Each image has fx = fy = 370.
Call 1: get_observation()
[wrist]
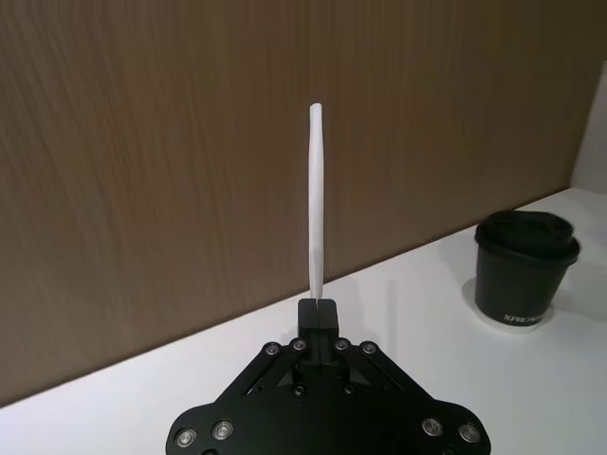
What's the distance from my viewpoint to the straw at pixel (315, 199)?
8.3 in.
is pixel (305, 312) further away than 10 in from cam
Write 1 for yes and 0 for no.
0
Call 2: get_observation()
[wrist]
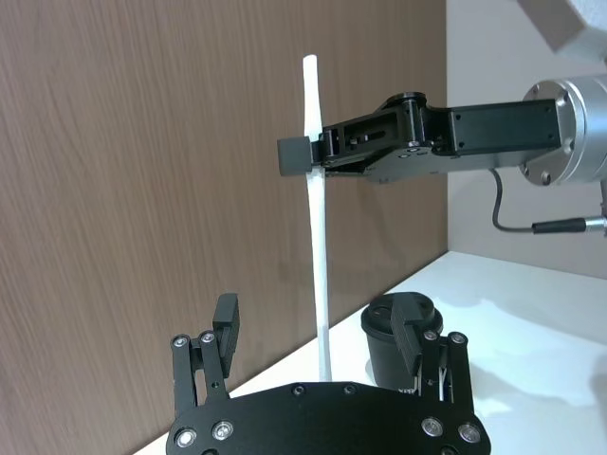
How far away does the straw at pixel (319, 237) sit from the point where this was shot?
The depth is 8.4 in.
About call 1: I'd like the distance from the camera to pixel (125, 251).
Pixel (125, 251) sits about 12.9 in away.
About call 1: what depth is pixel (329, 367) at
Around 5.9 in.
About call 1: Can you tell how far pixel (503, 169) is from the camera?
I'd say 23.0 in.
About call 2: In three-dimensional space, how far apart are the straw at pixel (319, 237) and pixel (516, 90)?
About 24.3 in, straight-line.
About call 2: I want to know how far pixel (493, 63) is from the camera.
Estimated at 25.8 in.
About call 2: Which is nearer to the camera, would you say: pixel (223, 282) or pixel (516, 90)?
That's pixel (223, 282).
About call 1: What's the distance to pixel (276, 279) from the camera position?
Looks like 16.9 in.
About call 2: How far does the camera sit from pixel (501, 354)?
Maybe 19.3 in.
